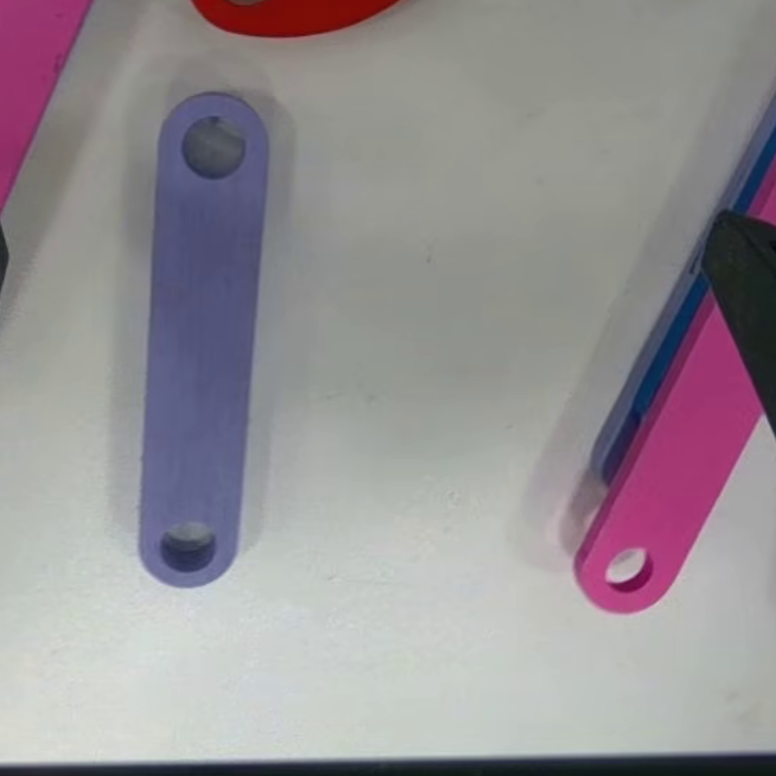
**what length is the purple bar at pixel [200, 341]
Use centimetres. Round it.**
9 cm.

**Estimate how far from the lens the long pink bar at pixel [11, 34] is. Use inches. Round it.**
5 in.

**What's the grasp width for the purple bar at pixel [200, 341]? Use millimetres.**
18 mm.

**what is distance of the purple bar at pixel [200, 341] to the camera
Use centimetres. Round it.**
15 cm.

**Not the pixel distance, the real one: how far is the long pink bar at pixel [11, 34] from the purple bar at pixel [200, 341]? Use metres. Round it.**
0.06 m.

